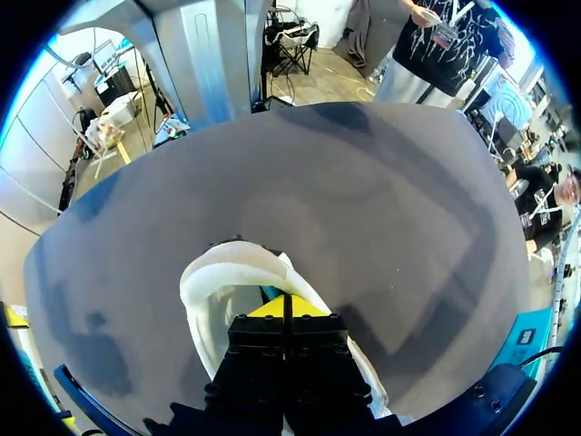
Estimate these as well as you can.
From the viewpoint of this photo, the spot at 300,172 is 230 millimeters away.
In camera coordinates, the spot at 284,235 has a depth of 203 millimeters.
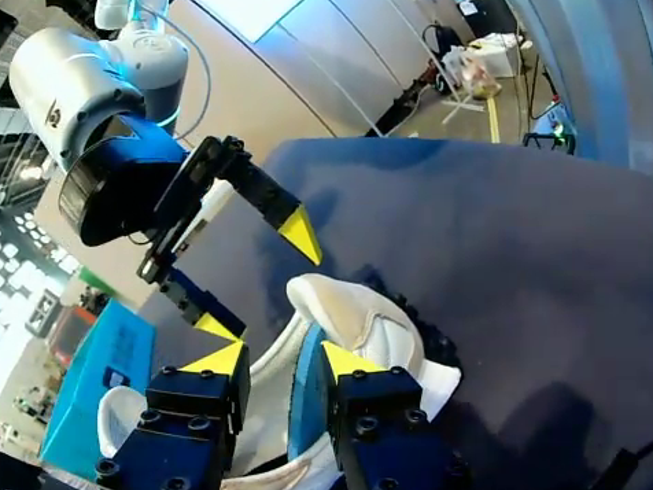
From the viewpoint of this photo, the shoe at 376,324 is 133 millimeters away.
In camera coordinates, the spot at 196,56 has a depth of 1551 millimeters.
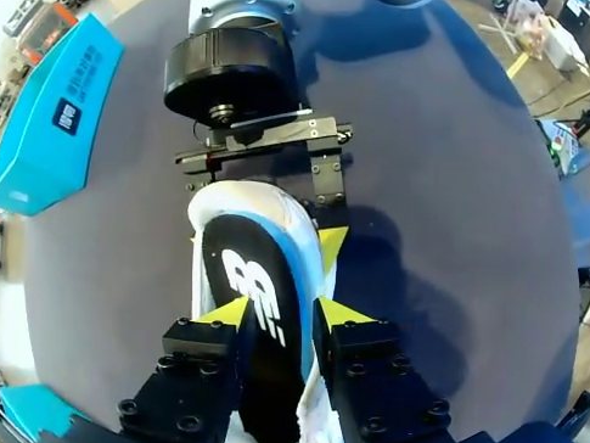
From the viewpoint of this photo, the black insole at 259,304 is 114 millimeters away.
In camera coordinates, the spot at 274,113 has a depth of 155 millimeters.
